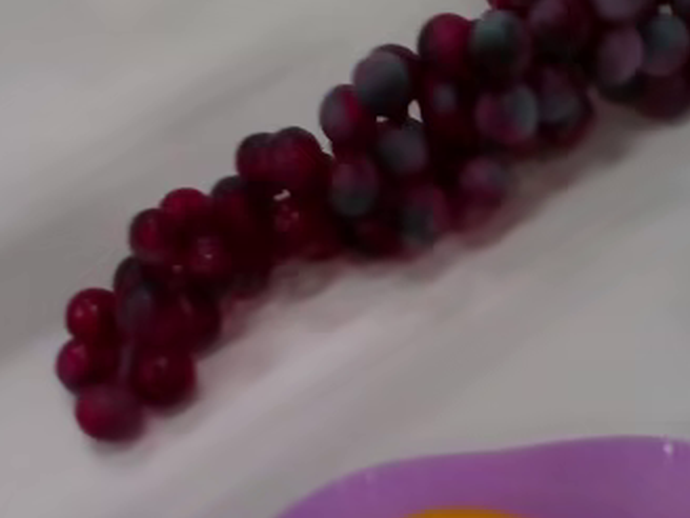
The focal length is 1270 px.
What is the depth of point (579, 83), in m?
0.392
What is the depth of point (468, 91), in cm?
38.1
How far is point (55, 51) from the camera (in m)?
0.487
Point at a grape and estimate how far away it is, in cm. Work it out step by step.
Pixel: (665, 34)
Endpoints: (664, 13), (668, 74)
Size in pixels = √((668 − 664)² + (74 − 13)²) = 61 px
True size ≈ 1.9 cm
Distance from the camera = focal length × true size / size in pixels = 1270 × 1.9 / 61 = 39.6 cm
